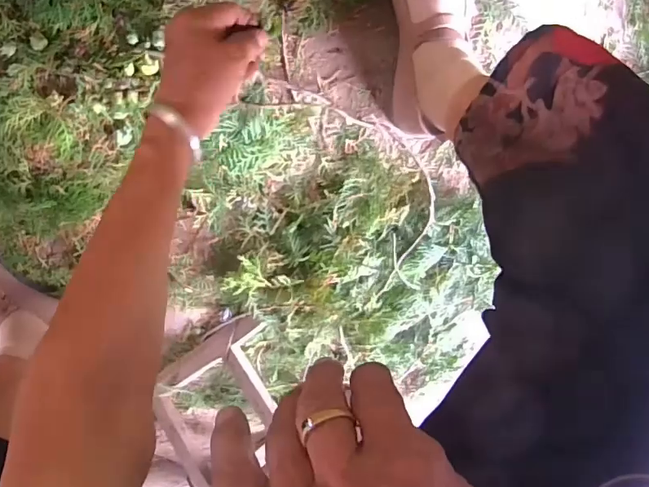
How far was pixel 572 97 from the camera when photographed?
0.277m

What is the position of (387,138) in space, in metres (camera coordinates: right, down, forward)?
(0.067, -0.107, 0.515)

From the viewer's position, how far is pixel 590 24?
50.7cm

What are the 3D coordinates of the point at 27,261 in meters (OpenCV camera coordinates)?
(-0.338, 0.033, 0.508)

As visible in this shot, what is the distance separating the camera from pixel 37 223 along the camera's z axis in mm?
479

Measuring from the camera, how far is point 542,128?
0.310 m

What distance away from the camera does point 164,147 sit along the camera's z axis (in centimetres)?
31.4

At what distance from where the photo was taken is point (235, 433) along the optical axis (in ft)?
0.643

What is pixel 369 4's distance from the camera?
44.9 centimetres

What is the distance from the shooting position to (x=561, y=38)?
0.297 m

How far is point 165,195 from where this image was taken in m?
0.312
